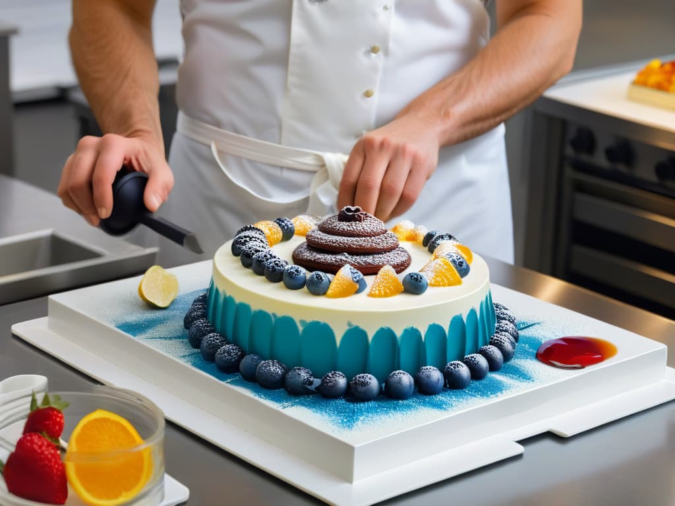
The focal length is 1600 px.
| real length of the round cake (cm) | 26 |
| width (the strawberry at column 46, row 418) (cm) | 3 |
